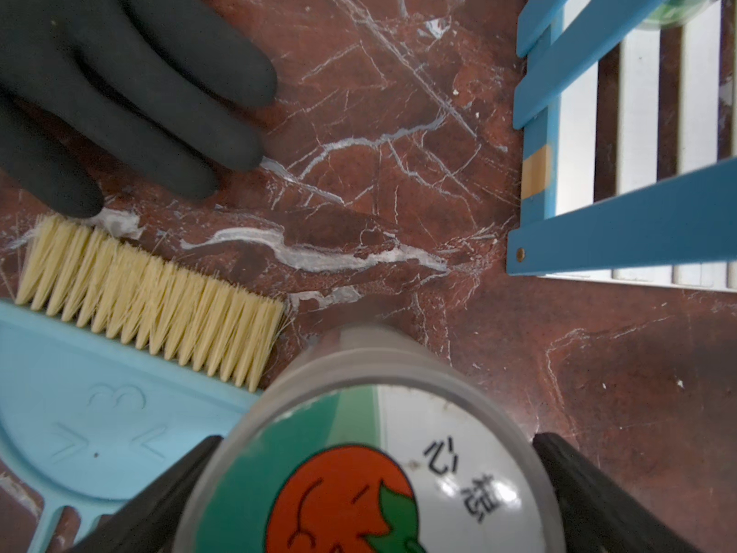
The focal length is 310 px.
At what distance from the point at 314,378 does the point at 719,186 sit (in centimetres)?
9.7

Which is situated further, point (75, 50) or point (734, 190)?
point (75, 50)

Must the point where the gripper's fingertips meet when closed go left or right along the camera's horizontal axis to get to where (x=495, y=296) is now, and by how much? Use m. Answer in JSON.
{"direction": "right", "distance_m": 0.061}

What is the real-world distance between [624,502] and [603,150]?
158 millimetres

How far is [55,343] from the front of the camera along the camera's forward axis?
0.444ft

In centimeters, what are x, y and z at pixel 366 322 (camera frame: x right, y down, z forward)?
(-0.1, 2.1, 15.1)

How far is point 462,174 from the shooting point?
6.14 inches

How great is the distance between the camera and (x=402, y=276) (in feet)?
0.501

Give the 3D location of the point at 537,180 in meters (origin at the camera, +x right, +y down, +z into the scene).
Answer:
(0.080, -0.042, 0.142)

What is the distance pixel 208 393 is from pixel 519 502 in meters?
0.125

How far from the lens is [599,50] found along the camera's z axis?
0.342 feet

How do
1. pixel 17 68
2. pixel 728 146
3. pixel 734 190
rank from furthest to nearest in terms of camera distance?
pixel 728 146 > pixel 17 68 > pixel 734 190

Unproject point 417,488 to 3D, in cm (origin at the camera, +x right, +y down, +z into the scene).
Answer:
(1.0, 4.1, 6.3)

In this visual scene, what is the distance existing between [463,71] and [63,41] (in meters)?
0.169

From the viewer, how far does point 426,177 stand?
15.5 cm

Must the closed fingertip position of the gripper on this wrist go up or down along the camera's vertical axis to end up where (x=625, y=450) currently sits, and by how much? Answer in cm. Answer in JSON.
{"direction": "down", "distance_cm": 3.5}

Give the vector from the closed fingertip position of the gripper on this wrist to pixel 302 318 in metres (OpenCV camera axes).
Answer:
(-0.035, -0.031, 0.054)

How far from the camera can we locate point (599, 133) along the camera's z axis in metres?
0.157

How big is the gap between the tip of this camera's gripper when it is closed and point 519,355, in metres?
0.095

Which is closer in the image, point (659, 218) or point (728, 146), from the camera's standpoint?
point (659, 218)

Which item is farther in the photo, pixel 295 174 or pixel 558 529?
pixel 295 174

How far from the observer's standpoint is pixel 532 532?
0.213 ft

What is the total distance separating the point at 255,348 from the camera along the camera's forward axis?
0.459 ft

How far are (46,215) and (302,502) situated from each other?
168mm

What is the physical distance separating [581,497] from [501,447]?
2.5 centimetres

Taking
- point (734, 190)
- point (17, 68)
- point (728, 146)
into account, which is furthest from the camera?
point (728, 146)

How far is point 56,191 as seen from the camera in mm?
119
